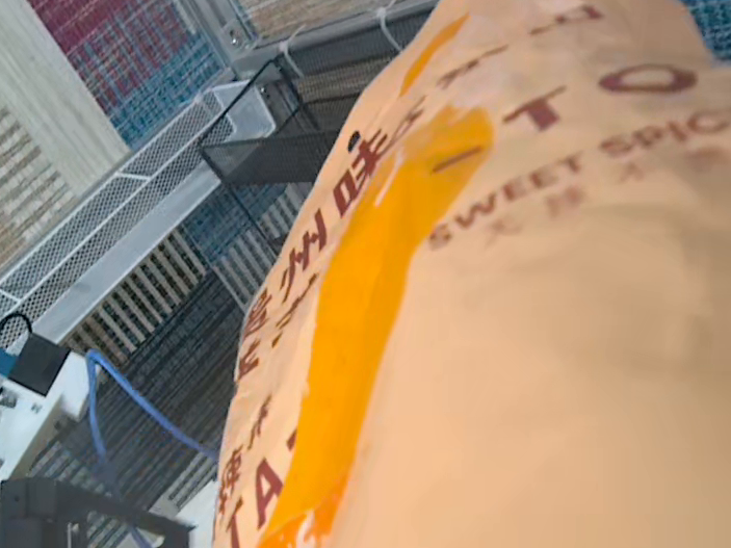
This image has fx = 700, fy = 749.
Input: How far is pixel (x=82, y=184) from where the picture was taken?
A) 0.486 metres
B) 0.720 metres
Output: B) 0.720 metres
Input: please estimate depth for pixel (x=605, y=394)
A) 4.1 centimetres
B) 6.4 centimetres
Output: B) 6.4 centimetres
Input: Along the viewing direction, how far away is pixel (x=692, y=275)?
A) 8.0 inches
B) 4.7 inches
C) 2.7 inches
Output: C) 2.7 inches
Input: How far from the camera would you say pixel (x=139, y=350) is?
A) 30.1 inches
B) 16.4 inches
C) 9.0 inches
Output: A) 30.1 inches
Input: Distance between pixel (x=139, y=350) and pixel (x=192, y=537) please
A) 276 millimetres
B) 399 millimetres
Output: B) 399 millimetres
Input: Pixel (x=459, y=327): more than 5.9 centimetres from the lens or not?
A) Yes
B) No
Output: A) Yes
